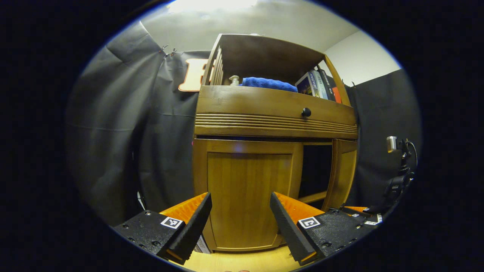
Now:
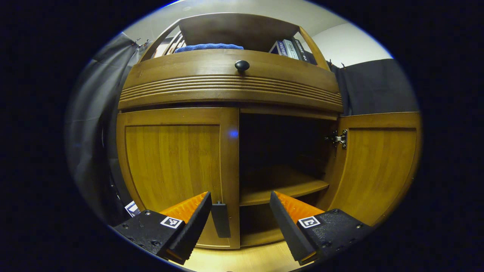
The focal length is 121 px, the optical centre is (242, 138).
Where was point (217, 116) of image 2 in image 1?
[291, 148]
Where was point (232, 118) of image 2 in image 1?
[299, 150]
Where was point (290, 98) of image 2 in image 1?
[330, 134]
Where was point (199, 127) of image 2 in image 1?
[279, 156]
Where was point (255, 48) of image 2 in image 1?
[283, 75]
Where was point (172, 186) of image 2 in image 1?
[250, 200]
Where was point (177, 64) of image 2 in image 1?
[256, 101]
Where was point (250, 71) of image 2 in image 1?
[310, 116]
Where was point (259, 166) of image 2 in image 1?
hidden
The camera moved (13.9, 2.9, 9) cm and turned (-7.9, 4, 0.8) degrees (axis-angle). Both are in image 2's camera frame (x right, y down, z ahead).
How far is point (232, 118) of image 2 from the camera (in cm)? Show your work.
Same point in image 1: (299, 150)
Lens distortion: too large to triangulate
Depth ≈ 19.7 cm
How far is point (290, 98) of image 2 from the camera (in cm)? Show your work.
Same point in image 1: (330, 134)
Lens distortion: too large to triangulate
Depth ≈ 19.9 cm
